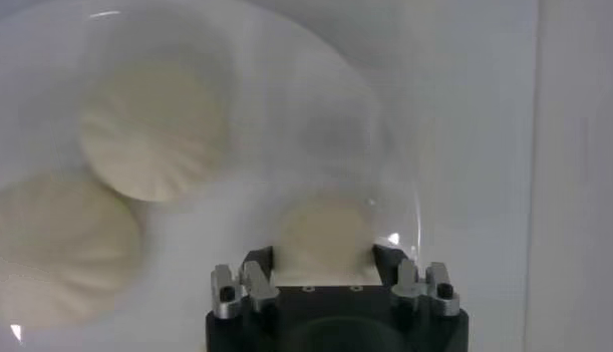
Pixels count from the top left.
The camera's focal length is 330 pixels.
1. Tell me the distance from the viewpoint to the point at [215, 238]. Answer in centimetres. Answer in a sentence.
Relative to the camera, the point at [215, 238] sits at a depth of 21.5 cm.
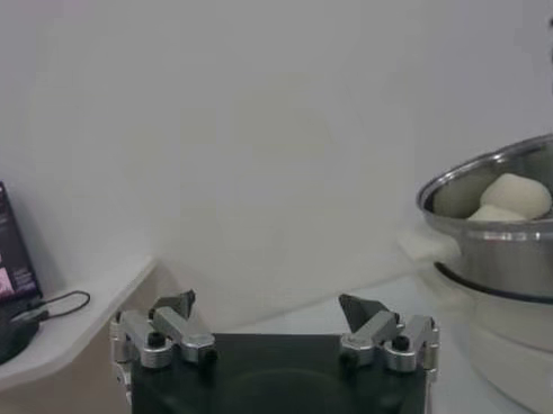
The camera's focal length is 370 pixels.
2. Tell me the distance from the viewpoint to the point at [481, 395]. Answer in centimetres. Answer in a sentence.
Relative to the camera, the point at [481, 395] sits at a depth of 42.8 cm.
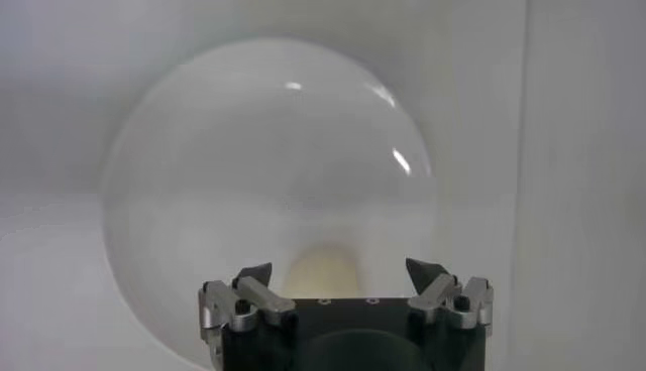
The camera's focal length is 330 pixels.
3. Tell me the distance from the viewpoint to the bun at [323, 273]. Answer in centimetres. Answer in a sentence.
Relative to the camera, the bun at [323, 273] sits at a depth of 34.1 cm.
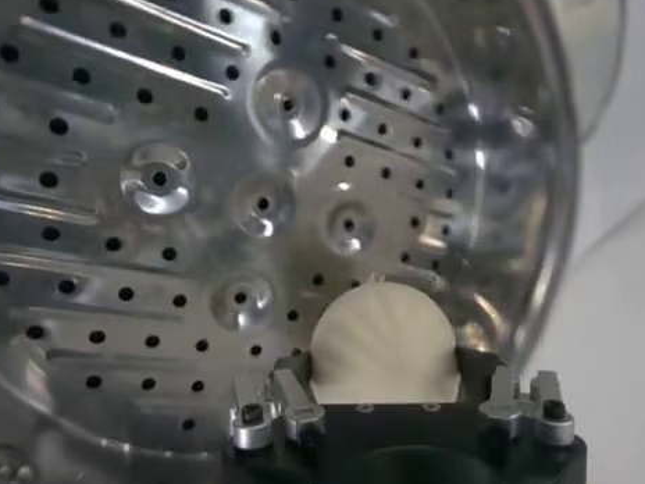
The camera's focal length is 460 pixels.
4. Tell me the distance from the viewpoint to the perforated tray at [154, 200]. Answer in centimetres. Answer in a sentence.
Relative to the camera, the perforated tray at [154, 200] sits at a depth of 22.6 cm.
